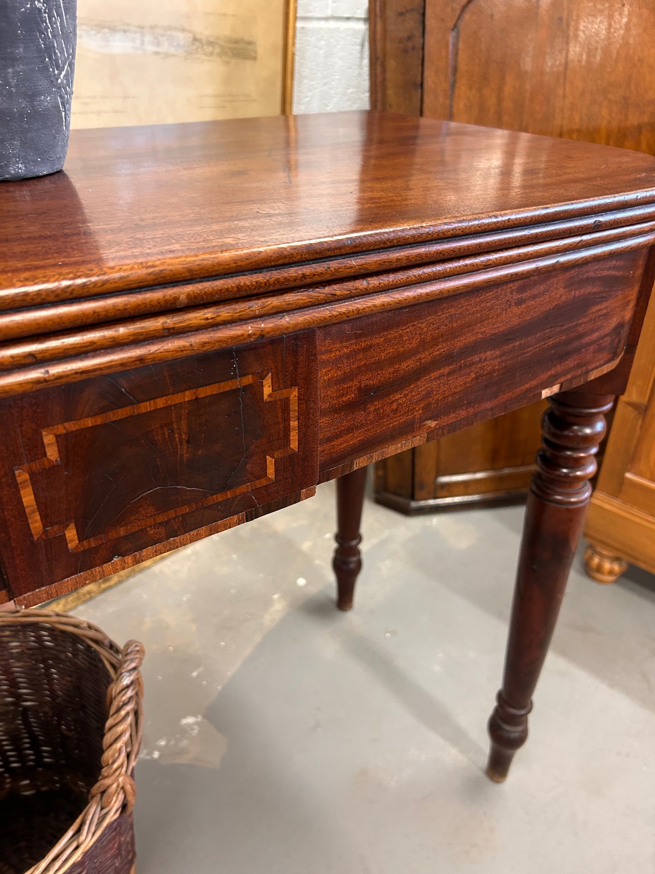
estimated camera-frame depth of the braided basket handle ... 38 inches.
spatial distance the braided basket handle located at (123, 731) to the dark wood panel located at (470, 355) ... 19 inches.
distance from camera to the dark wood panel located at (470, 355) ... 34 inches.
